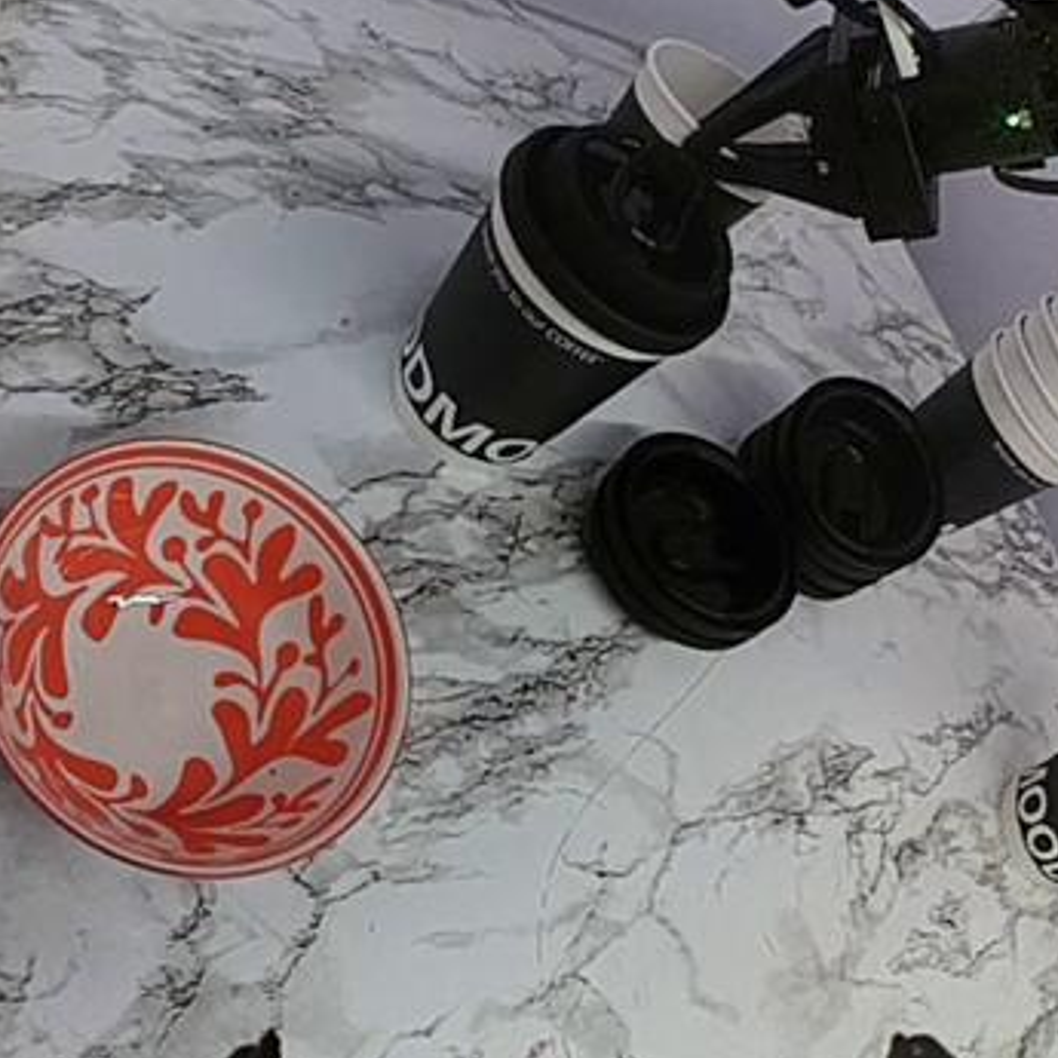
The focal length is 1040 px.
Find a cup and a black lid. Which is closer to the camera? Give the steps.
Cup: pixel (590, 277), depth: about 30.2 cm
Black lid: pixel (685, 541), depth: about 42.0 cm
Compare the depths: 30.2 < 42.0
Closer to the camera: cup
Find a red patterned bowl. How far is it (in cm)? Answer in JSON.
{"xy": [185, 660], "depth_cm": 28.0}
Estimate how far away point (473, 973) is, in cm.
30.2
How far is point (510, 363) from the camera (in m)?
0.34
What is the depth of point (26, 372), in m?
0.30
